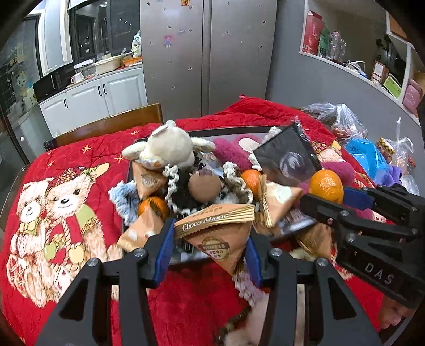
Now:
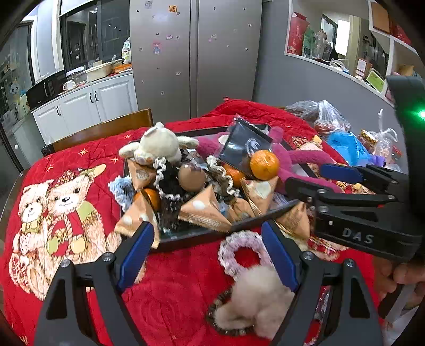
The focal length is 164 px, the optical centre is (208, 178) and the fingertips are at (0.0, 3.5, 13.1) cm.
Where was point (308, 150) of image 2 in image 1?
[333, 161]
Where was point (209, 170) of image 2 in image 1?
[225, 180]
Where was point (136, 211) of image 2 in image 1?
[142, 225]
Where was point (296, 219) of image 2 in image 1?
[318, 237]
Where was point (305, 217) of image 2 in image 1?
[329, 236]
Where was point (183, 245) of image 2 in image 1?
[194, 264]
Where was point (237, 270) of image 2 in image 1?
[253, 293]
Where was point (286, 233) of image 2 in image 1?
[306, 251]
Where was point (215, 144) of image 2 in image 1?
[234, 147]
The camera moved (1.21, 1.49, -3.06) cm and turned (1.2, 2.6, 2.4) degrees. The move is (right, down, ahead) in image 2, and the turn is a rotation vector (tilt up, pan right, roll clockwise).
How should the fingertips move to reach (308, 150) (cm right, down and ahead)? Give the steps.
Match in image 1: (333, 161)
Lens distortion: too large to triangulate
Estimated depth ≈ 25.2 cm
Right of the camera ≈ 18.1 cm
Down from the camera ≈ -5.0 cm
From the fingertips = (right, down, depth) − fingertips = (18.1, -5.0, 25.2) − (0.0, 3.5, 13.1) = (18.1, -8.5, 12.1) cm
Would the fingertips close on that exact spot? no
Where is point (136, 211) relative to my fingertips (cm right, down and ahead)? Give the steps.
Match in image 1: (142, 225)
Lens distortion: too large to triangulate
Estimated depth ≈ 16.6 cm
Right of the camera ≈ -8.0 cm
Down from the camera ≈ 3.6 cm
From the fingertips = (right, down, depth) − fingertips = (-8.0, 3.6, 16.6) − (0.0, 3.5, 13.1) = (-8.0, 0.1, 3.5) cm
Would the fingertips close on that exact spot? no
